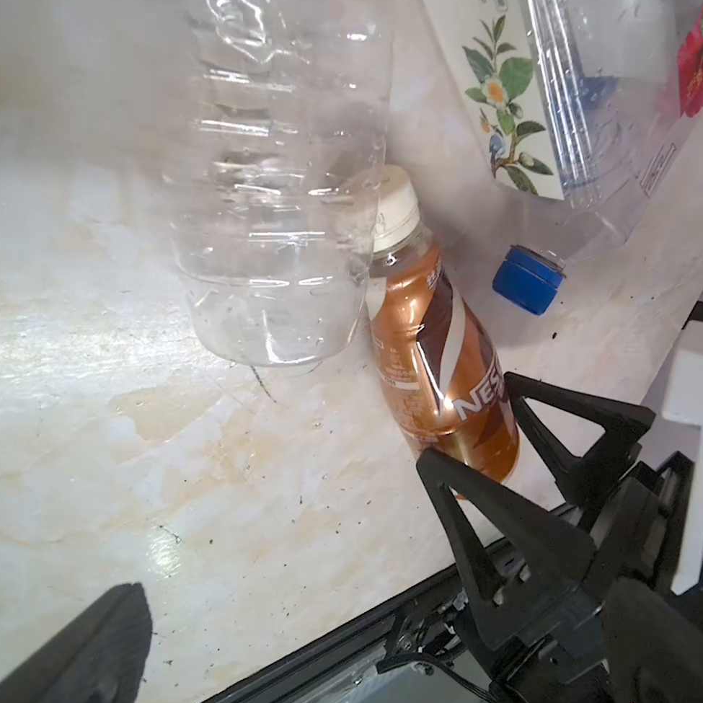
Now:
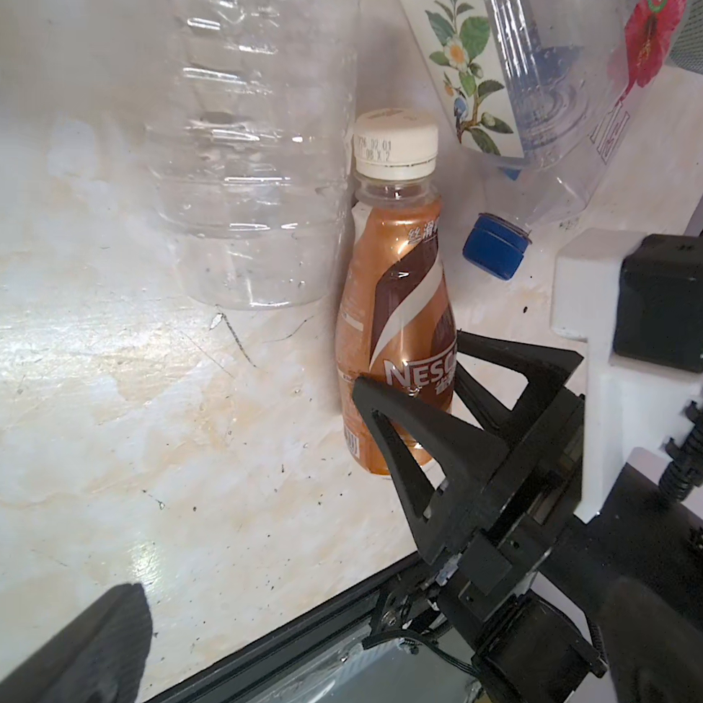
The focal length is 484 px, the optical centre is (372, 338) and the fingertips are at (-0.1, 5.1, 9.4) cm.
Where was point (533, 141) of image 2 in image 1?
[574, 180]
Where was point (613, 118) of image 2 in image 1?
[658, 151]
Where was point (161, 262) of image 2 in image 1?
[181, 304]
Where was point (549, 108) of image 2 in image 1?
[593, 149]
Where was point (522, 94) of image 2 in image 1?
[565, 133]
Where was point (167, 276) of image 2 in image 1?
[187, 317]
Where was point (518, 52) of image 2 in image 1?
[561, 92]
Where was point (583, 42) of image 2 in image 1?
[632, 76]
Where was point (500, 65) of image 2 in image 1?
[541, 106]
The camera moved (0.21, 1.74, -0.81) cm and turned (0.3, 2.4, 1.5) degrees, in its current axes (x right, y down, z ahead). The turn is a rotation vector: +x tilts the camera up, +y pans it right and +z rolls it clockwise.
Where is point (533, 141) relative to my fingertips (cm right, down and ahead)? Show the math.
Match in image 1: (574, 180)
Lens distortion: small
Without the rotation = (574, 180) rotated by (-0.3, -2.4, -1.5) degrees = (546, 180)
Disparity in y = 180 - 141 = 39 px
Pixels from centre = 180 - 338 = -158 px
Depth = (focal length × move down - pixels from centre × move ahead) / disparity = (484 × 1.74 - (-158) × (-0.81)) / 39 = (842.16 - 127.98) / 39 = 714.18 / 39 = 18.3 cm
Right of the camera ≈ 6.1 cm
Down from the camera ≈ -7.0 cm
From the fingertips = (right, down, depth) - fingertips = (6.1, -7.0, 18.3) - (-0.1, 5.1, 9.4) = (6.2, -12.1, 8.9) cm
Is that point where the fingertips would close? no
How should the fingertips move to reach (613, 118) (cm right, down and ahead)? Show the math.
Match in image 1: (658, 151)
Lens distortion: small, but non-square pixels can throw off triangulation
Depth by eye ≈ 23.2 cm
Right of the camera ≈ 11.5 cm
Down from the camera ≈ -9.9 cm
From the fingertips = (right, down, depth) - fingertips = (11.5, -9.9, 23.2) - (-0.1, 5.1, 9.4) = (11.6, -15.0, 13.8) cm
Is that point where the fingertips would close? no
